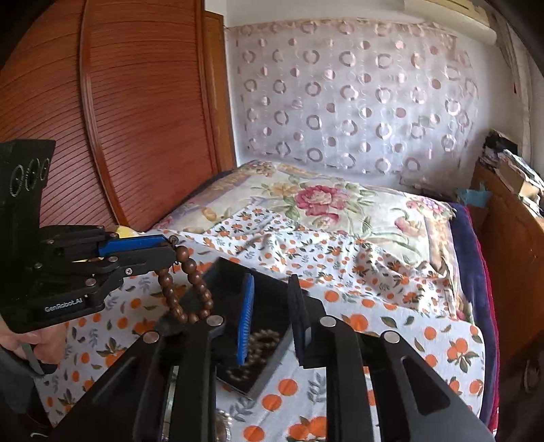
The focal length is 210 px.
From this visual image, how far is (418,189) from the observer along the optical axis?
1551mm

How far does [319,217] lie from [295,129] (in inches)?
50.86

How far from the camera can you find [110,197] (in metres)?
0.69

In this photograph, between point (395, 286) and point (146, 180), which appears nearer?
point (395, 286)

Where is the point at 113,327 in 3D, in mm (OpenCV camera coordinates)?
(-243, 151, 228)

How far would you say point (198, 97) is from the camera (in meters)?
0.97

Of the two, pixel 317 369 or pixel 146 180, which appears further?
pixel 146 180

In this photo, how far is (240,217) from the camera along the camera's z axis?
0.92 meters

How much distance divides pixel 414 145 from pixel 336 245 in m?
1.43

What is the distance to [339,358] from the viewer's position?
5.8 centimetres

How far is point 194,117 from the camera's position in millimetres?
1003

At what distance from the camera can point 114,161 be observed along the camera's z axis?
26.16 inches

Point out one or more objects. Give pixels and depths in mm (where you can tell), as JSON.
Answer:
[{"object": "black jewelry tray", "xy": [268, 367], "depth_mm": 155}, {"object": "orange-print bedsheet", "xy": [390, 326]}]

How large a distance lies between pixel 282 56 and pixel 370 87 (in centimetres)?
84.0

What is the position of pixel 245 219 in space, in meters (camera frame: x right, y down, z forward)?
(-0.109, -0.042, 0.907)

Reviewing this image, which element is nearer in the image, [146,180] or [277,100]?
[146,180]

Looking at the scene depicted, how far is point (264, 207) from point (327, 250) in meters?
0.40

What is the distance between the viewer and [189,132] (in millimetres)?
1006
